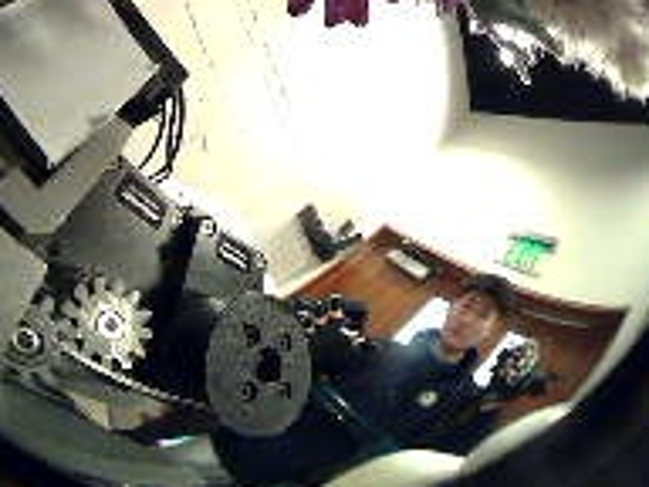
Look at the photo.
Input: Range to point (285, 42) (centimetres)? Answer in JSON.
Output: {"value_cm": 87.4}
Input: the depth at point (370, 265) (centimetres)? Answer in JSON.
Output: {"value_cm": 170.2}
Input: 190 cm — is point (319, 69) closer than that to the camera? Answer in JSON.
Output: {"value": true}
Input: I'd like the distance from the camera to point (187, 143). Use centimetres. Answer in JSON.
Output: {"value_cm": 93.2}
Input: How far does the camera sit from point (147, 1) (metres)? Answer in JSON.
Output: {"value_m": 0.490}
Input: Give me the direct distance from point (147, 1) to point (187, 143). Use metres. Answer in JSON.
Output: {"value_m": 0.616}
